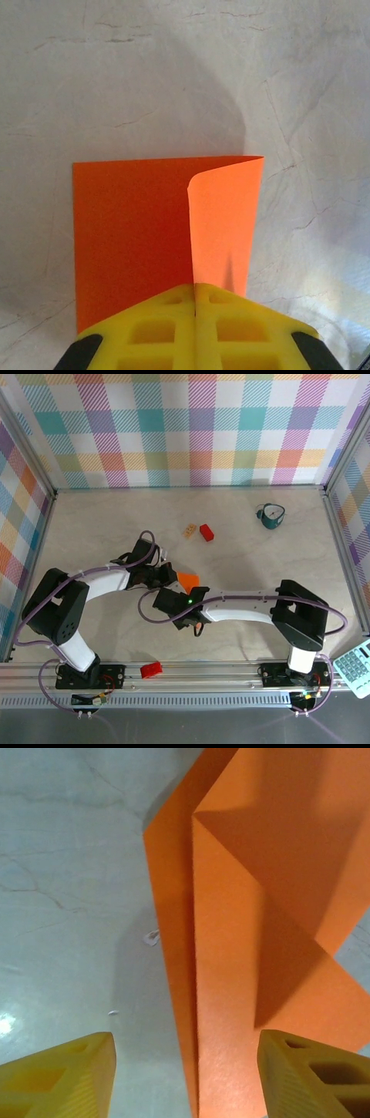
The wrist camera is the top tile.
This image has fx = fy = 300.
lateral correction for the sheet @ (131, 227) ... left
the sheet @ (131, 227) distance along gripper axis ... 2.9 cm
